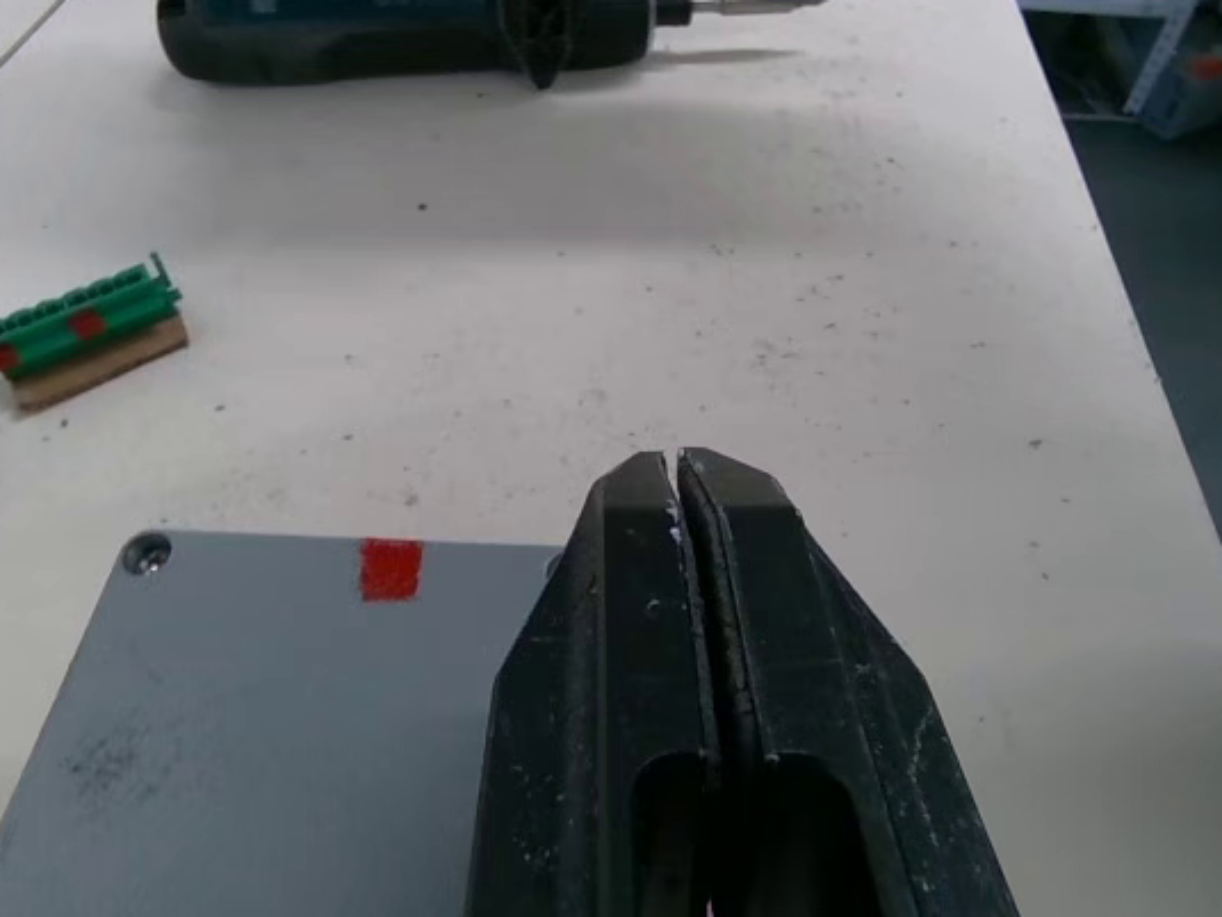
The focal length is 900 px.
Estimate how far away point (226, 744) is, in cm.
11.9
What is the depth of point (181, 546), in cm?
13.8
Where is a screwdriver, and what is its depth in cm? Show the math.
Location: (283, 21)
Opposite edges: (161, 37), (821, 4)
Size in pixels = √((821 − 161)² + (37 − 4)²) = 661 px
Real size ≈ 23.6 cm
Distance from the camera = focal length × real size ÷ size in pixels = 900 × 23.6 ÷ 661 = 32.1 cm
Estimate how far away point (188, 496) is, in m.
0.214
